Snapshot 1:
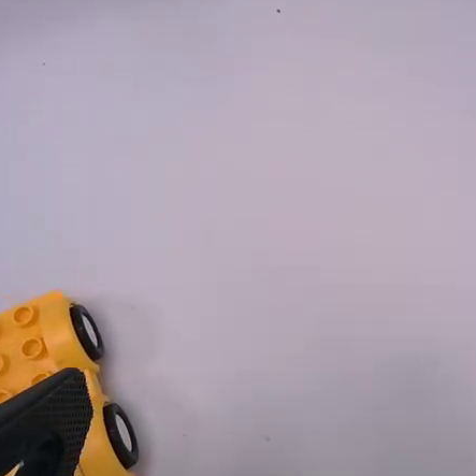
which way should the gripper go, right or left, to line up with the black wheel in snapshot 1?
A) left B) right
A)
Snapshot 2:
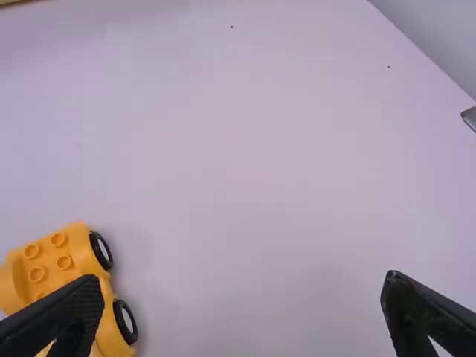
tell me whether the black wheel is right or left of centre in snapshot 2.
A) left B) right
A)
